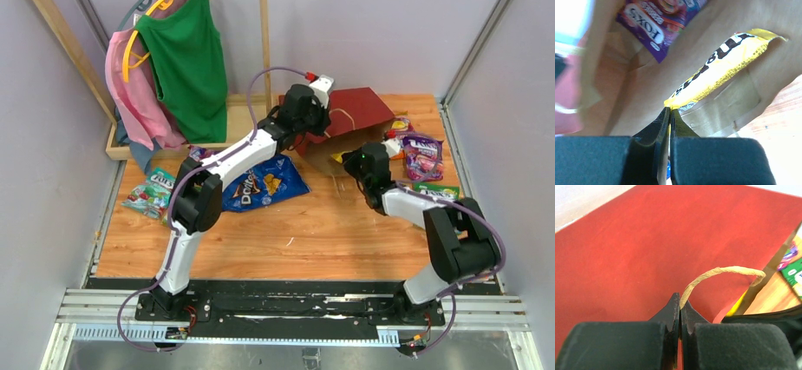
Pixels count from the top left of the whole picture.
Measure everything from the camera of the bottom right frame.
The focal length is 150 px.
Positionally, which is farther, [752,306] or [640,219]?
[752,306]

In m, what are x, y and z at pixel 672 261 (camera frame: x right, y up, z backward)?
(-0.010, 0.022, -0.197)

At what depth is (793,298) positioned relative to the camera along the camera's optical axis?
0.369 metres

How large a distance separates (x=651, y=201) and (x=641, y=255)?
11.2cm

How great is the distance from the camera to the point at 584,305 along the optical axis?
0.618 feet

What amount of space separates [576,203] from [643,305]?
297 millimetres

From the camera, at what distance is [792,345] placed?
156 millimetres

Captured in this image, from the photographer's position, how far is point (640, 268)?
0.659 feet

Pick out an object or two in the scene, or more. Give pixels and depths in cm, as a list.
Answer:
- red wall (652, 243): 21.8 cm

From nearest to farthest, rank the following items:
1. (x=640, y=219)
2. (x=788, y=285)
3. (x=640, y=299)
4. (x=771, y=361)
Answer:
(x=771, y=361), (x=640, y=299), (x=640, y=219), (x=788, y=285)

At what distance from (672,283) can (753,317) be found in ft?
0.373

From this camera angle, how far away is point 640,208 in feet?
0.830

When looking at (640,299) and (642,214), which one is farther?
(642,214)

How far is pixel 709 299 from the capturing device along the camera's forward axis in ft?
0.526

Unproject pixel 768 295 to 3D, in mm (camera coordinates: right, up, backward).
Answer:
(211, -41, -361)

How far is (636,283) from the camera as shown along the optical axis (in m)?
0.190

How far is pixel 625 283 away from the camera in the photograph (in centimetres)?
19.3

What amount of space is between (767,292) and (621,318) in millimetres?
339
